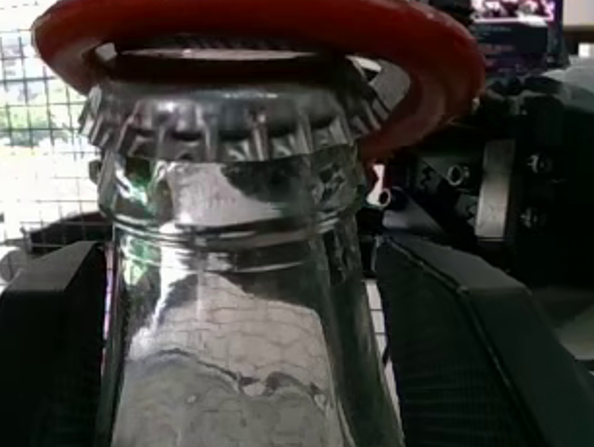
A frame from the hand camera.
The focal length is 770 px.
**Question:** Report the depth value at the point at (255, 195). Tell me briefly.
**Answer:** Roughly 8.5 cm.

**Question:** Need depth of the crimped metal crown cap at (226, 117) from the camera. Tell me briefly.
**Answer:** Looks like 8.0 cm.

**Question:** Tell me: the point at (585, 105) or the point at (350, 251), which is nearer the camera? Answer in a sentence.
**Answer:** The point at (350, 251) is in front.

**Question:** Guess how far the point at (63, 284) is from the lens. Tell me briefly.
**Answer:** Looks like 8.5 cm.

